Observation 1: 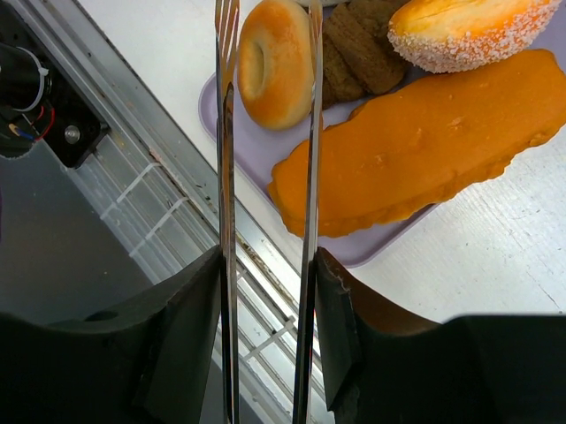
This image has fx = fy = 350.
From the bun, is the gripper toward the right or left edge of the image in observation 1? left
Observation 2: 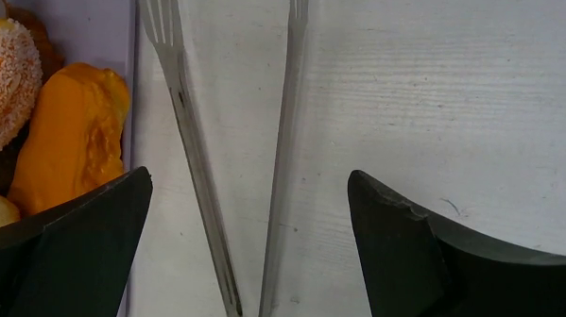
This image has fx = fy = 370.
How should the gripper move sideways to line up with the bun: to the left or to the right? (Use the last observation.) left
